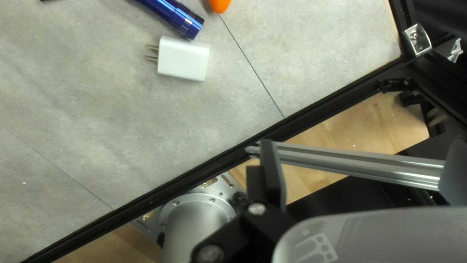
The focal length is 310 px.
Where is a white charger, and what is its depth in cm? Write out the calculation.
Pixel: (181, 59)
Edges: (173, 76), (179, 39)
Size in the image = √((179 − 173)² + (76 − 39)²) = 37 px
True size ≈ 3.9 cm
Distance from the camera = focal length × true size / size in the image = 310 × 3.9 / 37 = 32.7 cm
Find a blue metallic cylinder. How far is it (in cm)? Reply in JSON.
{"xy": [170, 5], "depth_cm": 30.1}
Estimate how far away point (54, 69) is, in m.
0.35
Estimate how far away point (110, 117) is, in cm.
38.5
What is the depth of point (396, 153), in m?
0.46
